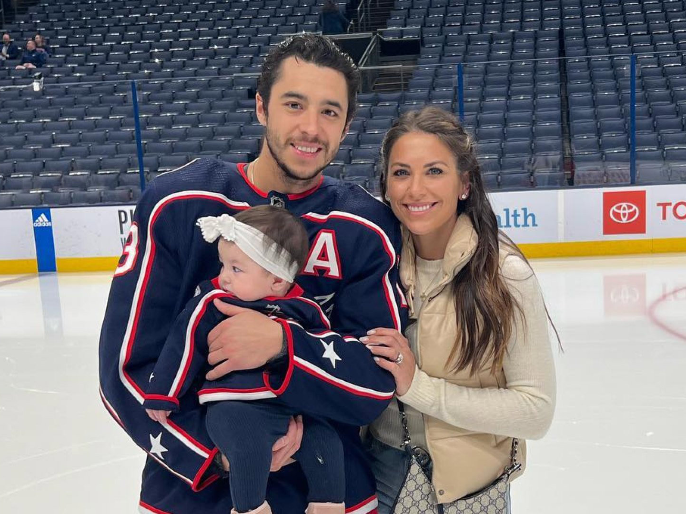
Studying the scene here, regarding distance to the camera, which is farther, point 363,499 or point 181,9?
point 181,9

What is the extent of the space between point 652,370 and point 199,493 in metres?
3.84

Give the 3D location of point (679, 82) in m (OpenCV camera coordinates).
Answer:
(3.59, -1.87, 9.15)

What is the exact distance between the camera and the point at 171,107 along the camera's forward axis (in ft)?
32.3

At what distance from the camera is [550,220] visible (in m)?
8.73

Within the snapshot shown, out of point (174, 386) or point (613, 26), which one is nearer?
point (174, 386)

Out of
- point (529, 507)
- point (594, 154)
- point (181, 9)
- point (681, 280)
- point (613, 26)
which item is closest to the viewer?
point (529, 507)

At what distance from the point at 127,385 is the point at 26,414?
3.39 m

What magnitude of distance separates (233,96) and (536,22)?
5.30 meters

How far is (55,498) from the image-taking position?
3373 millimetres

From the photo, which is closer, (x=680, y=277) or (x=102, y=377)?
(x=102, y=377)

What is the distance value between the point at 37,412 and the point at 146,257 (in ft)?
11.3

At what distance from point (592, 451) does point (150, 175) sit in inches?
264

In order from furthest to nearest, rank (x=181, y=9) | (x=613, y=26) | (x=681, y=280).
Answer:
(x=181, y=9) > (x=613, y=26) > (x=681, y=280)

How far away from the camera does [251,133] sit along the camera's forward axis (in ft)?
30.3

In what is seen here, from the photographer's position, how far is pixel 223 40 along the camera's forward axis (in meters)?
13.2

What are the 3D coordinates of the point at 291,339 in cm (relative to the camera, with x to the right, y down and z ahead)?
(-8, 13, 137)

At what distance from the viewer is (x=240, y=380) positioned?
4.60ft

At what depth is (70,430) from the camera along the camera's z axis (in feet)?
13.7

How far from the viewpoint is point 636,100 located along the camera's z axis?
348 inches

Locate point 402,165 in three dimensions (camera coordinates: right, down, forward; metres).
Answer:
(0.11, -0.17, 1.58)

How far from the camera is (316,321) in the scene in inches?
57.1

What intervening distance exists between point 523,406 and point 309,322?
16.4 inches
